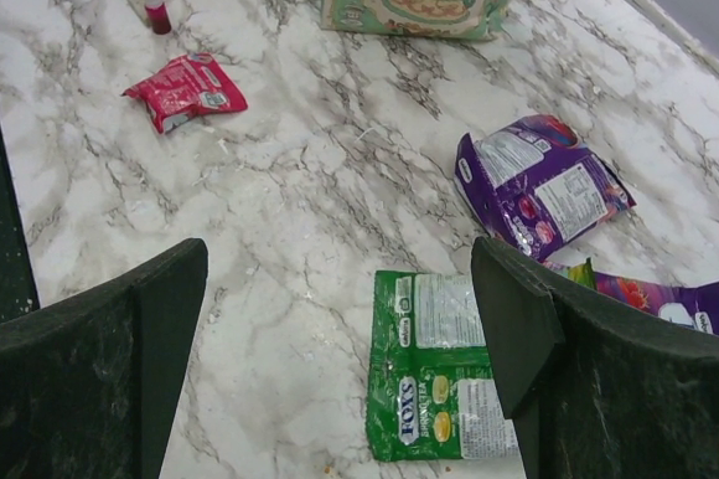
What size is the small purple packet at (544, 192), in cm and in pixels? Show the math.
Actual span ≈ 11.4 cm
Endpoints: (505, 127), (573, 239)
Span in the image = √((573 − 505)² + (239 − 127)²) = 131 px
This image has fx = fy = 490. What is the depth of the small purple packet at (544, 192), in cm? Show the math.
Depth = focal length × actual span ÷ span in the image = 490 × 11.4 ÷ 131 = 42.6 cm
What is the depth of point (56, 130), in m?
0.45
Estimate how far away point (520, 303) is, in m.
0.11
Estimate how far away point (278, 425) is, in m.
0.34
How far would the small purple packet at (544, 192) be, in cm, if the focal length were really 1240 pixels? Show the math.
Depth = focal length × actual span ÷ span in the image = 1240 × 11.4 ÷ 131 = 107.9 cm
